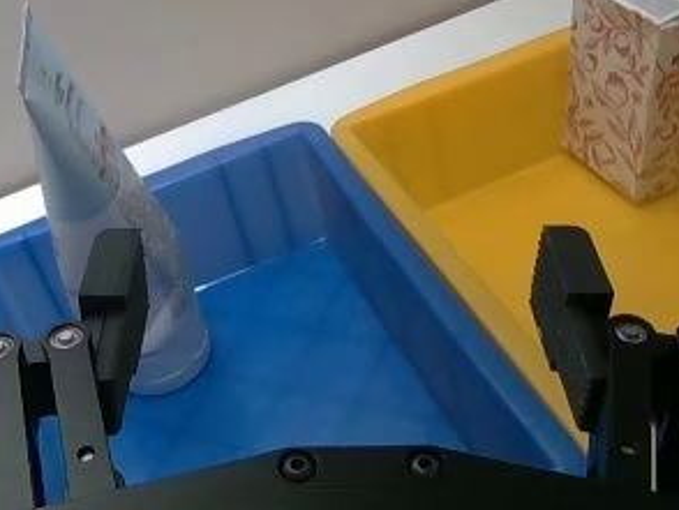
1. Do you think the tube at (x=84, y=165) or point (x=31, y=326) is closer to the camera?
The tube at (x=84, y=165).
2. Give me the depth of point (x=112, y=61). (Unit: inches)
22 inches.
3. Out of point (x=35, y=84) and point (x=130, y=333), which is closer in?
Point (x=130, y=333).
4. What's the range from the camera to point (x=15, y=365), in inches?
6 inches.
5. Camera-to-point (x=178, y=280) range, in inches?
16 inches.
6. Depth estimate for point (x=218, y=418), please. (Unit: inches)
16 inches.
